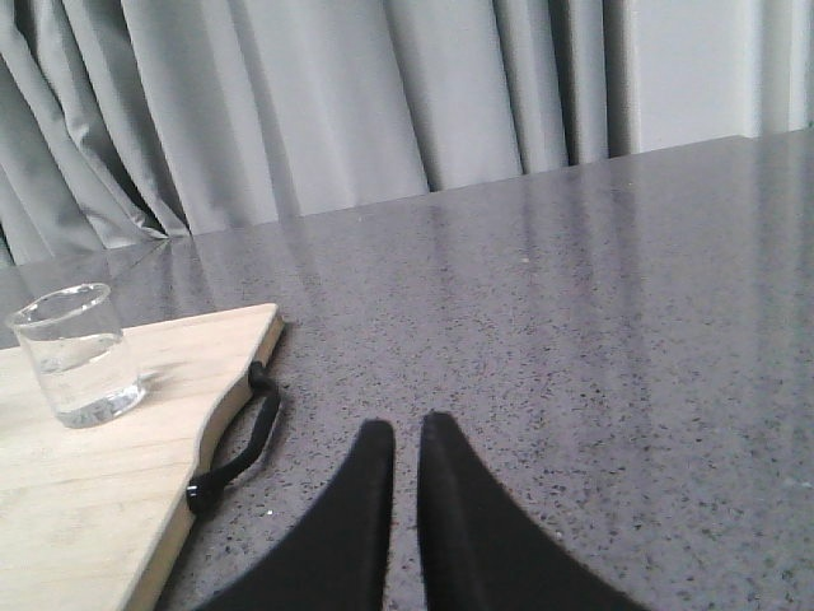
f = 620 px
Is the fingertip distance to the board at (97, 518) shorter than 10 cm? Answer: no
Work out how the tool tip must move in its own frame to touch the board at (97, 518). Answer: left by 12.3 cm; down by 9.9 cm; forward by 10.3 cm
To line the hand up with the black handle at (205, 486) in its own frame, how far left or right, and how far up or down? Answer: left by 8.6 cm; down by 9.8 cm
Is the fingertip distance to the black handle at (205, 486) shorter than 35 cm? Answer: yes
